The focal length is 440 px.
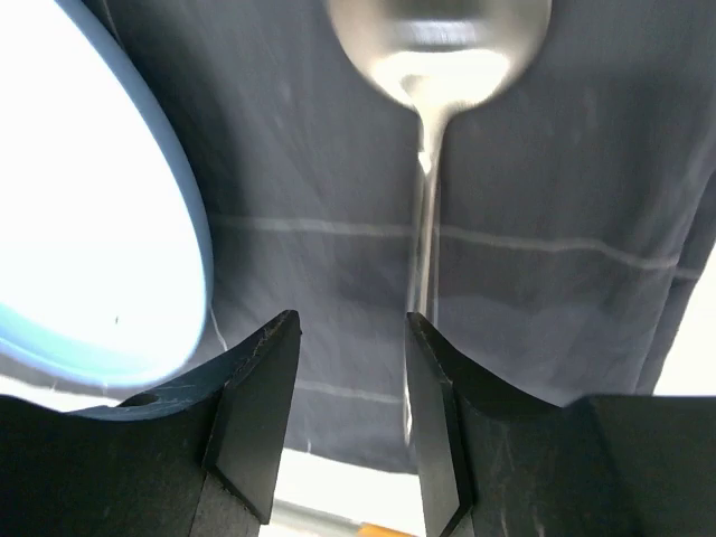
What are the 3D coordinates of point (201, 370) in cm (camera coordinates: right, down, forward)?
(-3.5, 2.2, 9.2)

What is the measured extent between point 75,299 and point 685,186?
253 mm

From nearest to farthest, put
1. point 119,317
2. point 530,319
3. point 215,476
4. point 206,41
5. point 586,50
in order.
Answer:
point 215,476 → point 586,50 → point 206,41 → point 530,319 → point 119,317

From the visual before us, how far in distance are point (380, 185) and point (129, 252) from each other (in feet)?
0.393

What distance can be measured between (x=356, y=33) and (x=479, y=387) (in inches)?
3.49

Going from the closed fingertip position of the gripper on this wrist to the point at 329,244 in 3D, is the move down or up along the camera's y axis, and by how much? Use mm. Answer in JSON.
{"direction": "up", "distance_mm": 26}

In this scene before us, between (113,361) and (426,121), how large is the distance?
19.1cm

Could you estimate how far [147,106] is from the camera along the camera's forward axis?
122 mm

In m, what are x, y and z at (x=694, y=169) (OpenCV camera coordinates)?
(0.081, -0.024, 0.107)

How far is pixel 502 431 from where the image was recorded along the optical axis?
0.136ft

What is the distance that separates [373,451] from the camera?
0.224 m

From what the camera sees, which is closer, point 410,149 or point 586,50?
point 586,50

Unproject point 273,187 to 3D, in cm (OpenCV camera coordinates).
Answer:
(-3.2, -2.6, 14.8)

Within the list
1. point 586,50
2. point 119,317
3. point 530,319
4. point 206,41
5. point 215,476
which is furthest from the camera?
point 119,317

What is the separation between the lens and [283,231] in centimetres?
15.8

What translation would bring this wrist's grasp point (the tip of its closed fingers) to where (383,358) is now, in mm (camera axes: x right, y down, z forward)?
(12, 20, 34)

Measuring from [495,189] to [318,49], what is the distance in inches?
2.45

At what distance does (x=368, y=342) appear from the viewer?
0.589 feet

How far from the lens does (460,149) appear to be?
4.81 inches

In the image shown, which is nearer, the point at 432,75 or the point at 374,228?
the point at 432,75

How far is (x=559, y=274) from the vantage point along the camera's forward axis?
136 mm

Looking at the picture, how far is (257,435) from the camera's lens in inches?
3.71

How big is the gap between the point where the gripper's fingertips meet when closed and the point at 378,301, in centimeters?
1.9

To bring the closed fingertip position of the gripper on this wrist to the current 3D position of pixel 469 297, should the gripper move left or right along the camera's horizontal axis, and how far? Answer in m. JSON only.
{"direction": "right", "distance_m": 0.041}

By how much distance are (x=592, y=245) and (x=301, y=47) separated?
0.099 m

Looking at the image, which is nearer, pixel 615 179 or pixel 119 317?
pixel 615 179

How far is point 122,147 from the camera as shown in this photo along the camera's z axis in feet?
0.508
